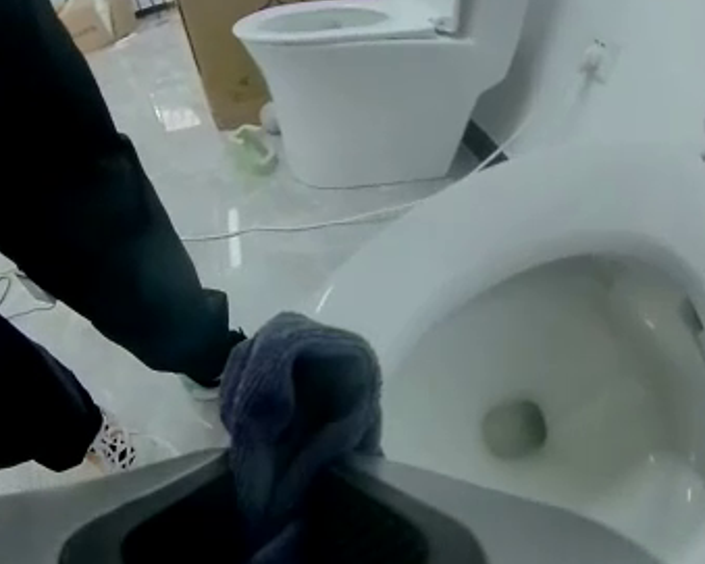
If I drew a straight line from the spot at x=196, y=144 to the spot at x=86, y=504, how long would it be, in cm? 115.1 cm
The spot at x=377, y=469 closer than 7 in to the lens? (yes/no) yes
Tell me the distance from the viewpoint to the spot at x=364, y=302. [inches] 6.6 in
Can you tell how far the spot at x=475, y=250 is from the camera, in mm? 190 mm
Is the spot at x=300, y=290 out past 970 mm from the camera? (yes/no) no
